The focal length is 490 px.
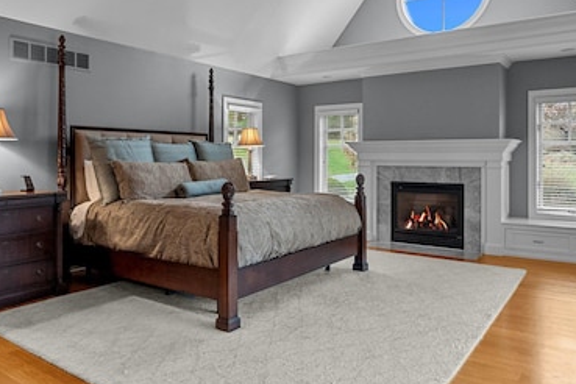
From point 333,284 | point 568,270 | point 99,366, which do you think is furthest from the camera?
point 568,270

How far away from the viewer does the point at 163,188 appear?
450 centimetres

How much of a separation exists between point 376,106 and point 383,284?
10.6 ft

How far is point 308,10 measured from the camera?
6.40m

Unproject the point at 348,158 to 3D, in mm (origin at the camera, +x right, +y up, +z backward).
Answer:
(966, 548, -7894)

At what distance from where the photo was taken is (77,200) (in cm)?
484

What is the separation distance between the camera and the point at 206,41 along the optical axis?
589 cm

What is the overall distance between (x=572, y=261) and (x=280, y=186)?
11.8ft

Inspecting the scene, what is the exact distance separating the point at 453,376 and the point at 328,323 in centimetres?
99

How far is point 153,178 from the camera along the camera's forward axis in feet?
14.6

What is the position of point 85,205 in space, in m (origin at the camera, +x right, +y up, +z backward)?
(-1.90, -0.12, -4.53)

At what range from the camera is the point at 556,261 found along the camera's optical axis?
5.82 metres

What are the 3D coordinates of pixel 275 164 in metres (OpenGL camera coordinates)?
(-0.21, 0.44, -7.79)

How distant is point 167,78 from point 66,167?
174 cm

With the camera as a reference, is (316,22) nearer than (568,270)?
No

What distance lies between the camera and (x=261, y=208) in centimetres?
382

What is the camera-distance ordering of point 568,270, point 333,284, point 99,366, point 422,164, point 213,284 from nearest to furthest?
point 99,366, point 213,284, point 333,284, point 568,270, point 422,164

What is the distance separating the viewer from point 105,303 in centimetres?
392

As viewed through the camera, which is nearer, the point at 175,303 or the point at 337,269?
the point at 175,303

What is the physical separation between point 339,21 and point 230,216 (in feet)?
15.5

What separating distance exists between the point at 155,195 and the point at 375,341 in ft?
7.64

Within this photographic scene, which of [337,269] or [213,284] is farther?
[337,269]

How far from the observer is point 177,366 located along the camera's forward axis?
2.77m
